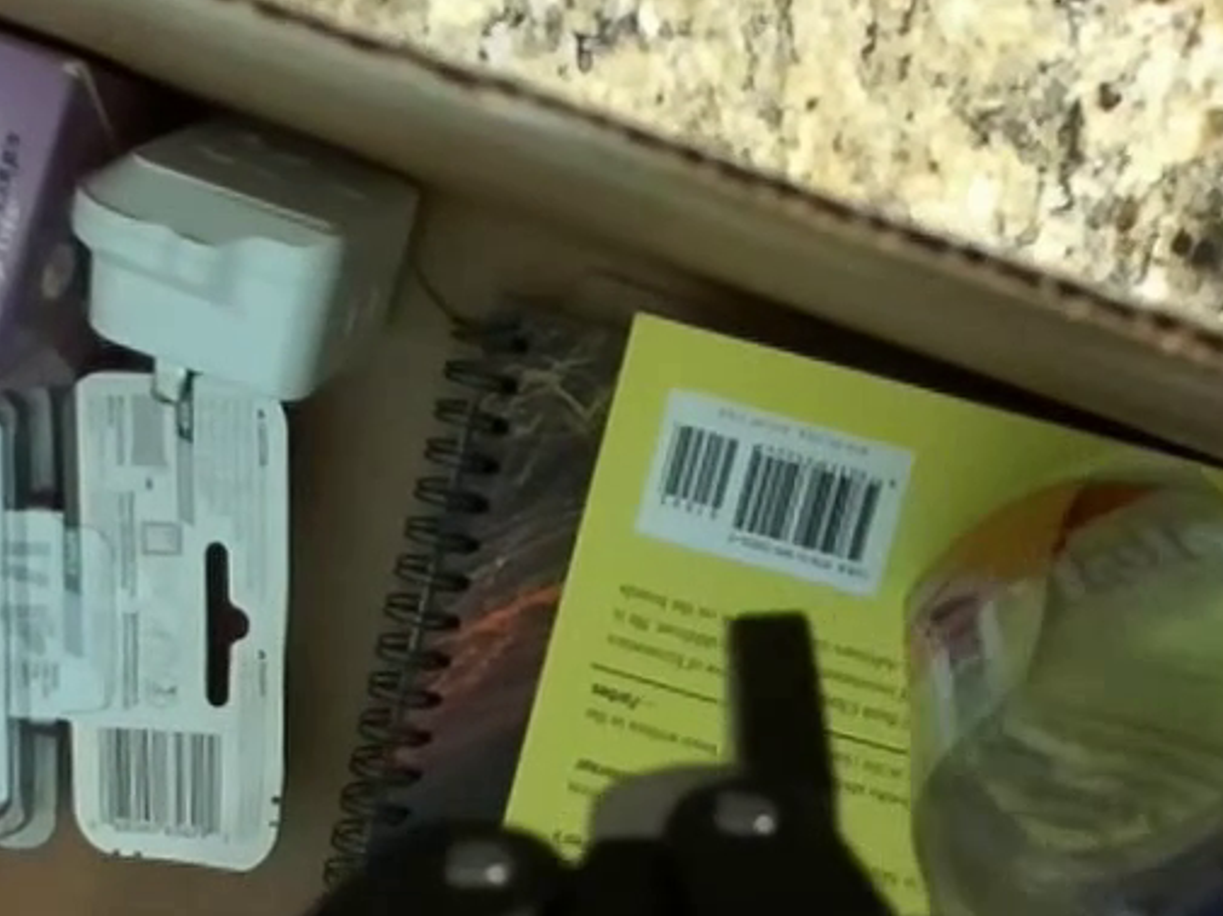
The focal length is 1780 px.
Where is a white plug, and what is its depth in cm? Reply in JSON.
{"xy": [248, 231], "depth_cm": 31.2}
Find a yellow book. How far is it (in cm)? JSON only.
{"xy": [797, 473], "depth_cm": 32.7}
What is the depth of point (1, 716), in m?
0.365
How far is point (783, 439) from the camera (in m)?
0.327
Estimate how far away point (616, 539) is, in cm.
33.3
